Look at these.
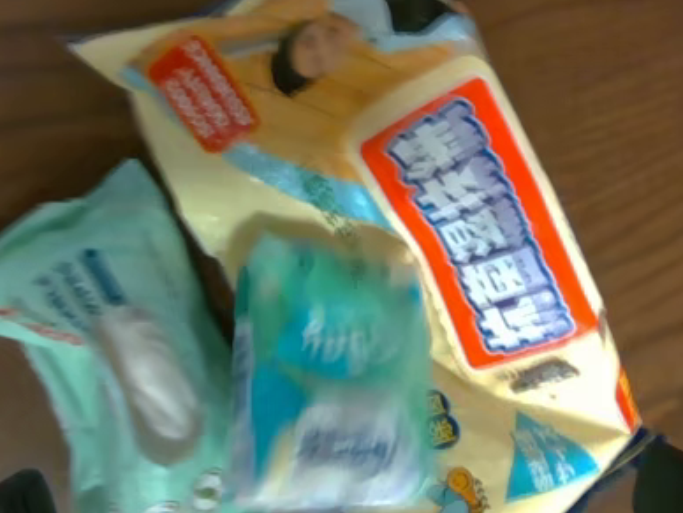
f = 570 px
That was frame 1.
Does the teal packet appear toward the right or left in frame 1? left
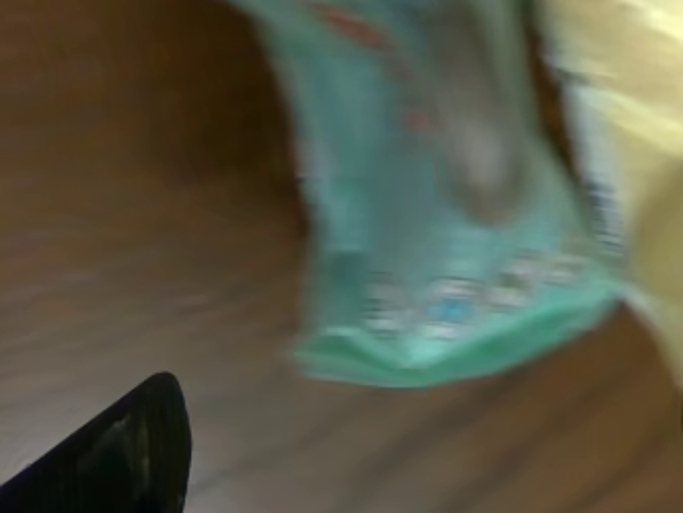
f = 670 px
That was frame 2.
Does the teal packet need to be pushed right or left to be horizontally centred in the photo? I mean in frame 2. left
